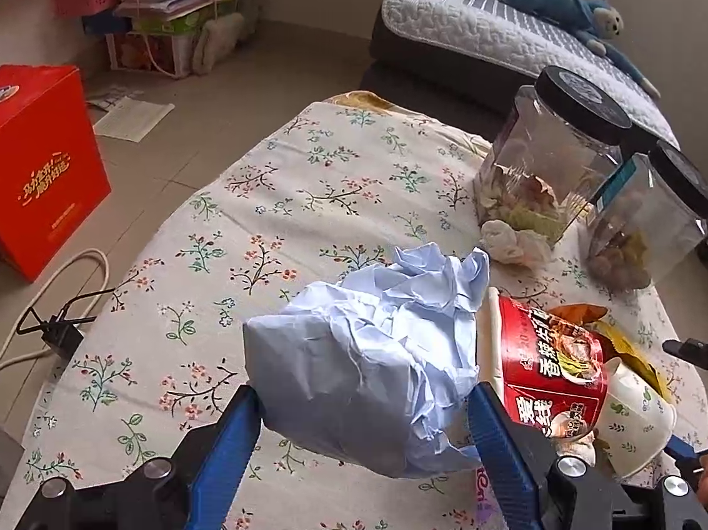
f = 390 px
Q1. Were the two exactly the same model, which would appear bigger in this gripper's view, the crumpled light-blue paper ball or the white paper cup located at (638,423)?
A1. the crumpled light-blue paper ball

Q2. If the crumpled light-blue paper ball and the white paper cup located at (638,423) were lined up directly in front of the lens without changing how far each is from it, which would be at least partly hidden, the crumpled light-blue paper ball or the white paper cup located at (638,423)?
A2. the white paper cup

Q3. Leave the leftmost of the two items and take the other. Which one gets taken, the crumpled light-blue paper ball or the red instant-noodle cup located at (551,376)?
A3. the red instant-noodle cup

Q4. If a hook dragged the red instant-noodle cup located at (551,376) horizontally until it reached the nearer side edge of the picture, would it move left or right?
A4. right

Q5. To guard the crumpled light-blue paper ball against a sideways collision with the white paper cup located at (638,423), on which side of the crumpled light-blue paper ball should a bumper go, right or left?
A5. right

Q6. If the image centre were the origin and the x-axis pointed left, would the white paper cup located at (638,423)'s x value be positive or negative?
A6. negative

